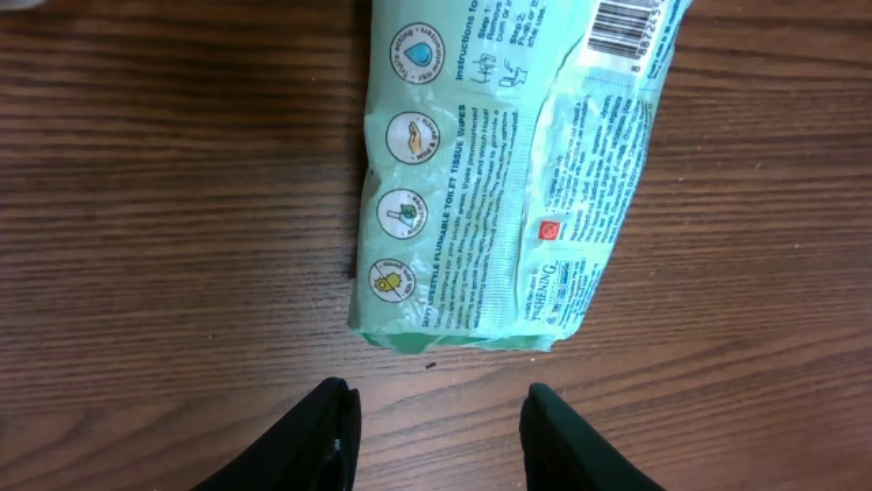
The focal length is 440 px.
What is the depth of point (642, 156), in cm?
11.8
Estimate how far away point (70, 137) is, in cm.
11.4
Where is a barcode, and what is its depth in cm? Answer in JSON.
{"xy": [635, 19], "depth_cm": 10.2}
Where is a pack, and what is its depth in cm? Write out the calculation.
Location: (497, 177)
Edges: (368, 163), (637, 183)
Apparent span = √((637 − 368)² + (183 − 163)²) = 270 px
Real span ≈ 7.3 cm
Depth = focal length × real span ÷ apparent span = 440 × 7.3 ÷ 270 = 11.9 cm
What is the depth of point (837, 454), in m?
0.251
